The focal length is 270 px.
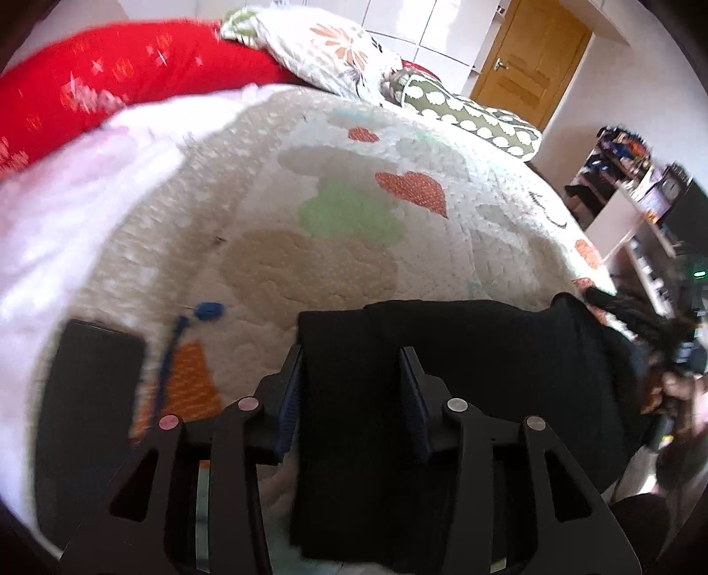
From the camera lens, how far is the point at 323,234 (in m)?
0.22

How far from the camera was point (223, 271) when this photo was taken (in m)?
0.17

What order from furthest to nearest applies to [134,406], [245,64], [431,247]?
1. [245,64]
2. [431,247]
3. [134,406]

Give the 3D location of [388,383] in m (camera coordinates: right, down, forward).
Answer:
(0.019, 0.047, 0.131)

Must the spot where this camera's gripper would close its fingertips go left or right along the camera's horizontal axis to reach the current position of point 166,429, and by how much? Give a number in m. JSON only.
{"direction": "left", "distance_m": 0.054}

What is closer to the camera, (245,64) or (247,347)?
(247,347)

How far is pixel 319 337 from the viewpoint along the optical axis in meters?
0.14

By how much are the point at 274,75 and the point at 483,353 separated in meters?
0.64

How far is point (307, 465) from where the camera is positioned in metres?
0.11

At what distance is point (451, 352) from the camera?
14.9cm

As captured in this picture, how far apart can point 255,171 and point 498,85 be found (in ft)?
9.78

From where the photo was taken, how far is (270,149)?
0.29m

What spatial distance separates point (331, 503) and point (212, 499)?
0.08 meters

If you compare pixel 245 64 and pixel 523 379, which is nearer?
pixel 523 379

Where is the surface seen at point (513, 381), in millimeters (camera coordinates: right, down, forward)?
(106, 59, 147)

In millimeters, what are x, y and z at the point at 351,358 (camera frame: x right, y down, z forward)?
(0, 35, 134)

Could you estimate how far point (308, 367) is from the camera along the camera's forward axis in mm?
128

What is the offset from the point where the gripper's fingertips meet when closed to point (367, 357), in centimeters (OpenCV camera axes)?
(0.9, 0.0, 0.5)

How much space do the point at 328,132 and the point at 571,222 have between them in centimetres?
50.3

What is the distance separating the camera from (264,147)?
0.29 metres

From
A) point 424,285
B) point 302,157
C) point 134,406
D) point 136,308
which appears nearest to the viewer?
point 134,406

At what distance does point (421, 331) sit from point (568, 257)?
343mm

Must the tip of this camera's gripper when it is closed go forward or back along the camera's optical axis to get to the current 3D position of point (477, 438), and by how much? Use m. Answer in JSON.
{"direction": "back", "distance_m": 0.071}

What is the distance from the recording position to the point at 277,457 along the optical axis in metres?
0.06

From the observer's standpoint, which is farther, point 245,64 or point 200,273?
point 245,64

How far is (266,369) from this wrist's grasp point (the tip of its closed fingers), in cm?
5.0

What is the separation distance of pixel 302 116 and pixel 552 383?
45.7 cm
